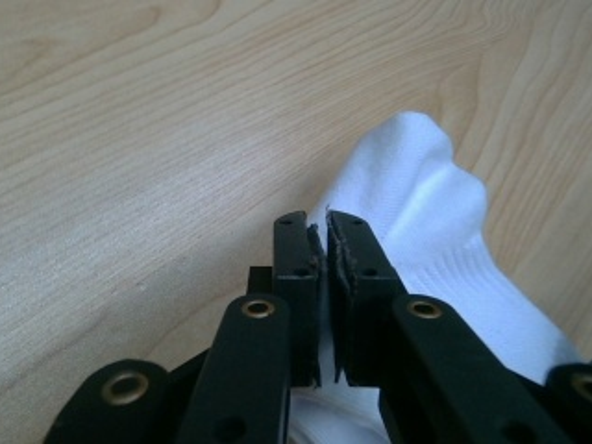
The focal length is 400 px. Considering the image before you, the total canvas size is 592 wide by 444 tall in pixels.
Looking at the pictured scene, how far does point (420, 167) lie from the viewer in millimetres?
118

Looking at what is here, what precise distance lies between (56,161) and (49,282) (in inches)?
1.55

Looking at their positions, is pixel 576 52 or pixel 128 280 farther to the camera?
pixel 576 52

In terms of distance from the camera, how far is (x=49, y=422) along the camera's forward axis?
0.094m

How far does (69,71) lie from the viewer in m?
0.138

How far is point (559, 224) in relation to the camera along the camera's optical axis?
0.199 metres

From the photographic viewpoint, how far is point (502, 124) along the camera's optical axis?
0.218 meters

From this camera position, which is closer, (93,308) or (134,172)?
(93,308)

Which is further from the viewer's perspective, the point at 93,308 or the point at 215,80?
the point at 215,80

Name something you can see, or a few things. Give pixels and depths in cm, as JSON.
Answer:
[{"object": "socks", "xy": [430, 230], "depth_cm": 12.3}, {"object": "table", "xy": [71, 139], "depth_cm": 12.8}]

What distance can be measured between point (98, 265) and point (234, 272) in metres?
0.040

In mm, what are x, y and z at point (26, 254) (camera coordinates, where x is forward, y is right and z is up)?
(108, -75, -9)

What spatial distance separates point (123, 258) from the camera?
4.62 inches

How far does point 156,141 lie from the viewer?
139 mm

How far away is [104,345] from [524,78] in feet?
0.876

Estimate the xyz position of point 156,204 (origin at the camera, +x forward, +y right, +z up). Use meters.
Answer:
(0.129, -0.045, 0.006)

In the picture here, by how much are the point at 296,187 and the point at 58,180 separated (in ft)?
0.263

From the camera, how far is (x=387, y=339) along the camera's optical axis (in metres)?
0.072
